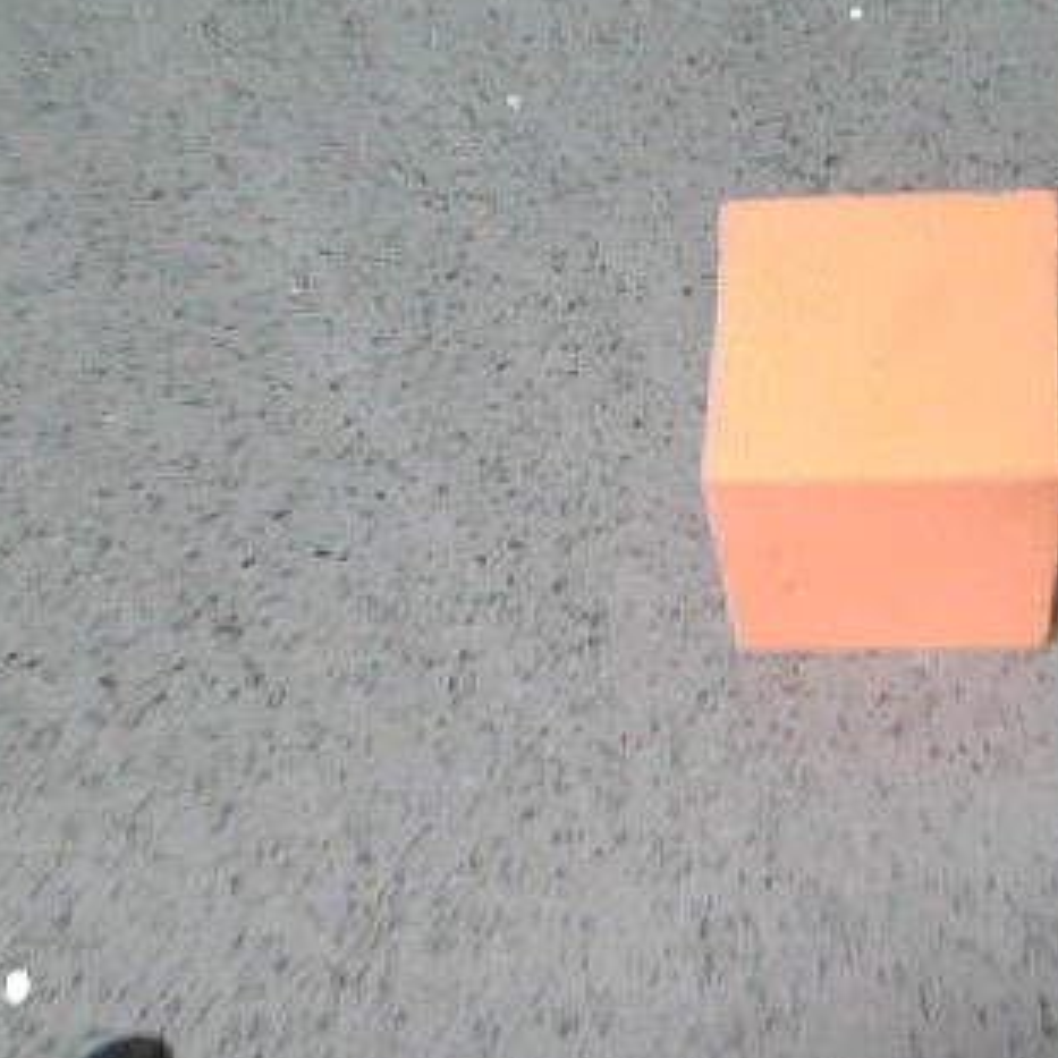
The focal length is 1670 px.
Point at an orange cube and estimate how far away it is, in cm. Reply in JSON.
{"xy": [882, 423], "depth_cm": 27.5}
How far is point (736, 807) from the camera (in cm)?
31.4
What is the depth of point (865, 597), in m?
0.305
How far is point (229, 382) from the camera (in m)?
0.373
